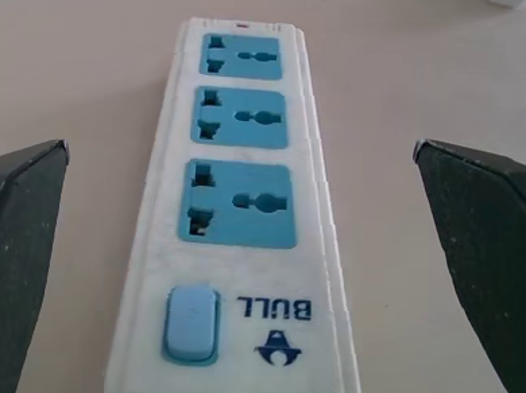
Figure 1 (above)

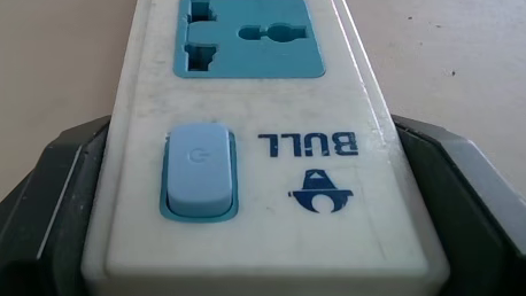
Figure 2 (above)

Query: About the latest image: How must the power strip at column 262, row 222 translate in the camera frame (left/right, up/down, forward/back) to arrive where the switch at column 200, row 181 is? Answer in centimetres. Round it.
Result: left 1 cm, then up 1 cm, then forward 0 cm
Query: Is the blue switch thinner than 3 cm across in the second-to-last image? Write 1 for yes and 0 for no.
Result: 1
